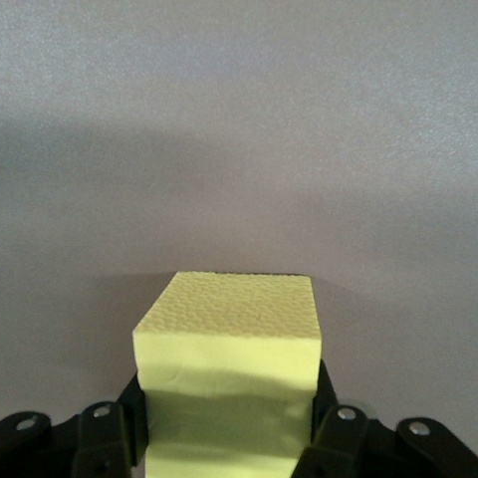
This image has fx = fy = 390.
In the wrist cam, what up/down offset separates the end effector's pointing axis from the yellow block at (x=230, y=374)? Tell me briefly. Just 23 millimetres up.
